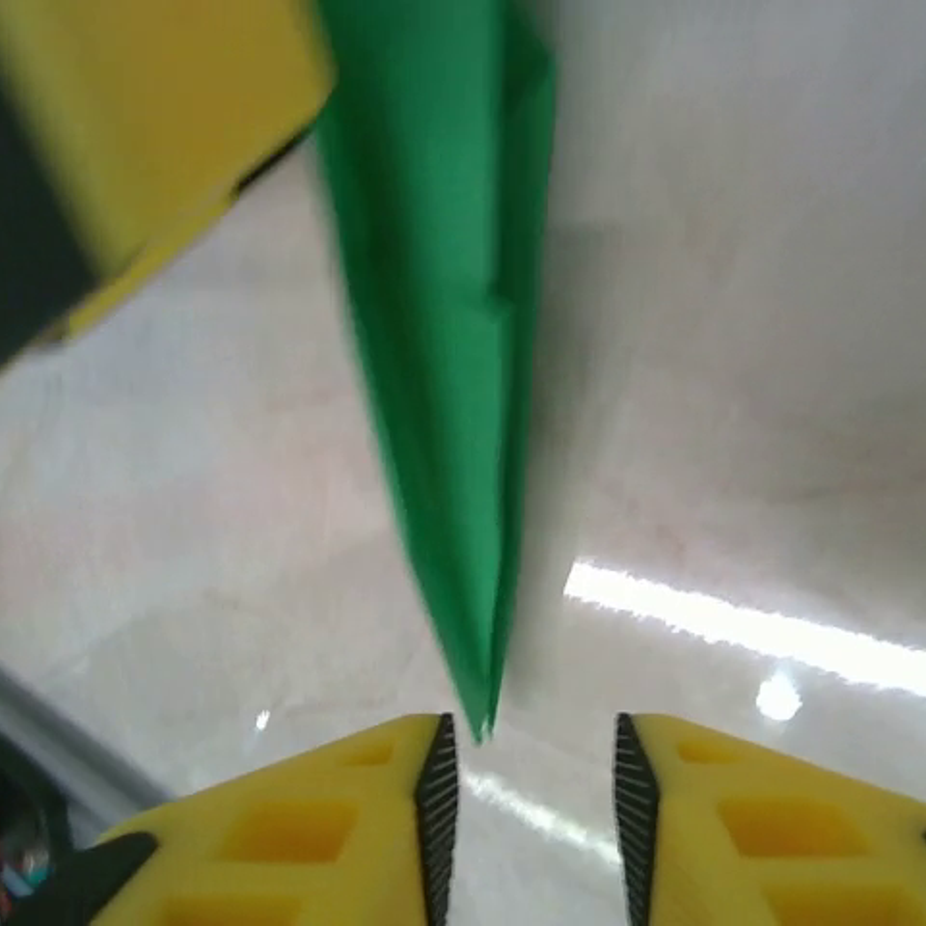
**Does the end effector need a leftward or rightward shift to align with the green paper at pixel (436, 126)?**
I'm going with left.

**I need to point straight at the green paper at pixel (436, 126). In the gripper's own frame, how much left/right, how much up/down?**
The alignment correction needed for the green paper at pixel (436, 126) in gripper coordinates is 1.7 centimetres left and 6.7 centimetres up.

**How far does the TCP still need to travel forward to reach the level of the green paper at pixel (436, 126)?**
The green paper at pixel (436, 126) is 8.0 centimetres ahead.

